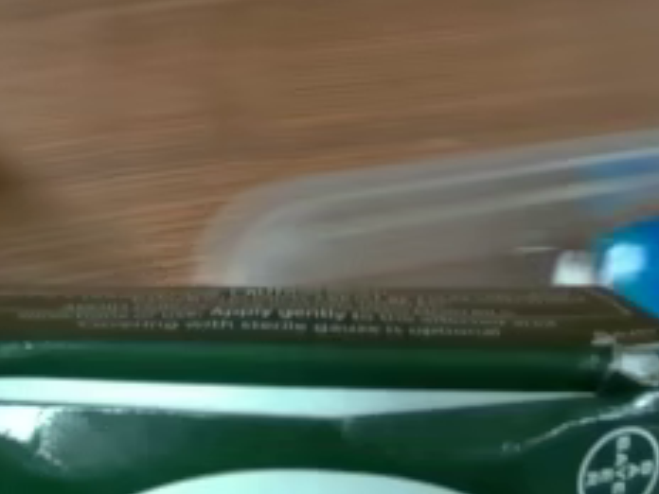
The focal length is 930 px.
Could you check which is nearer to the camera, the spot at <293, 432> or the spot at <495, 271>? spot at <293, 432>
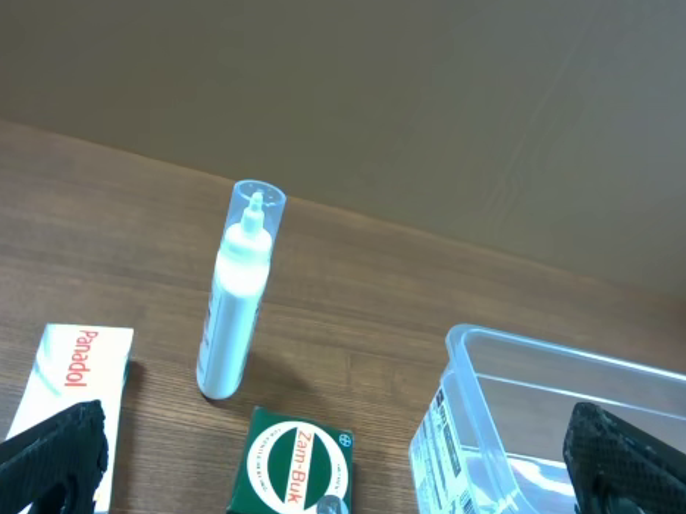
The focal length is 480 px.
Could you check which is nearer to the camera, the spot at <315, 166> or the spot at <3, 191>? spot at <3, 191>
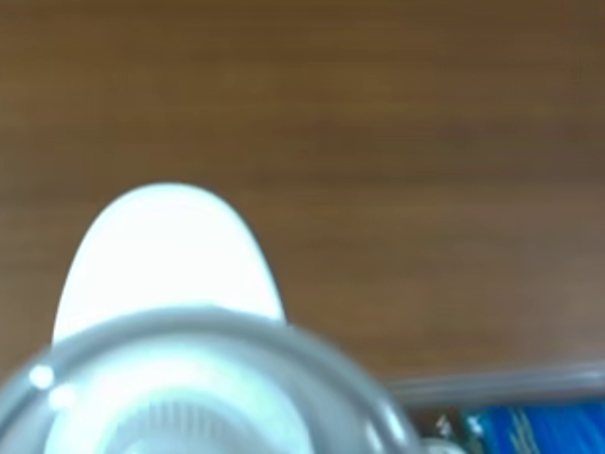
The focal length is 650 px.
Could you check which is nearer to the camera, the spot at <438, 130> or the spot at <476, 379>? spot at <476, 379>
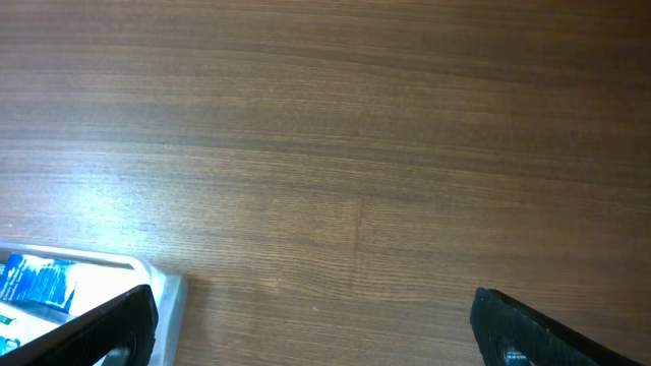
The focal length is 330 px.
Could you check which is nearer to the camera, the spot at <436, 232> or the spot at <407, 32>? spot at <436, 232>
